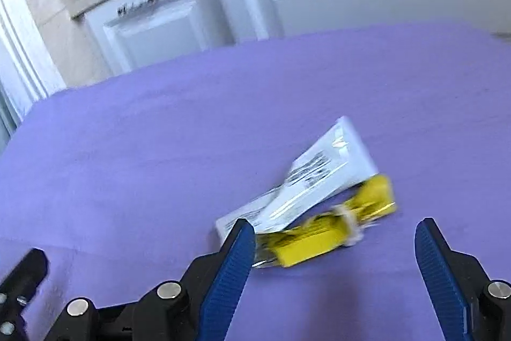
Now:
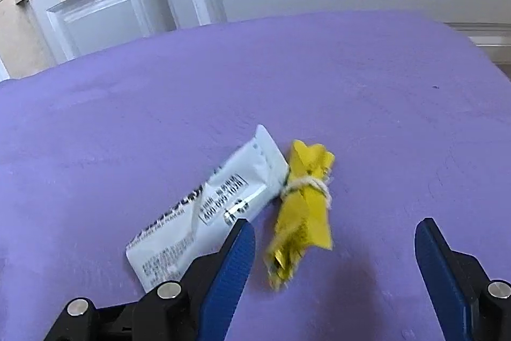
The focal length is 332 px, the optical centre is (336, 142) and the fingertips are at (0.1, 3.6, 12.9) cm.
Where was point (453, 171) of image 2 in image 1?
[500, 169]
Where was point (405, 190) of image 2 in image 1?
[455, 189]
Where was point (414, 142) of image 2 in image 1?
[465, 144]
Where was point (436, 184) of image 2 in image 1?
[484, 183]
